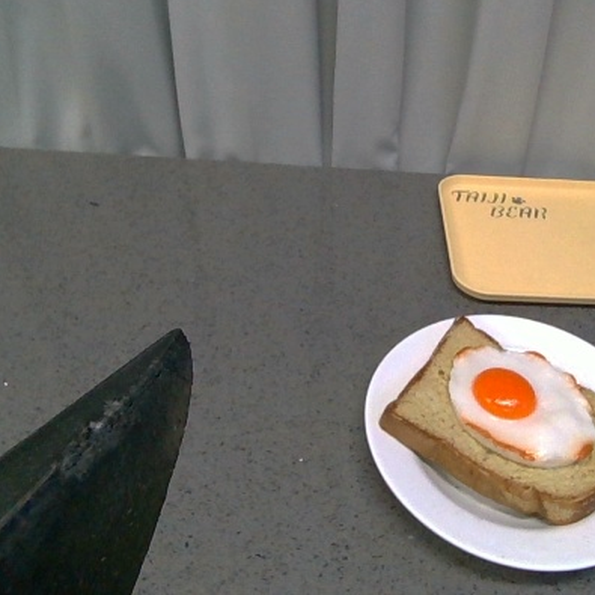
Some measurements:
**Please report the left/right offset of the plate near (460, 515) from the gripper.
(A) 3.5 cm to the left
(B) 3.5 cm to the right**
B

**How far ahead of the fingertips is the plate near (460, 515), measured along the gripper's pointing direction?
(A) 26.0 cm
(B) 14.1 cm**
B

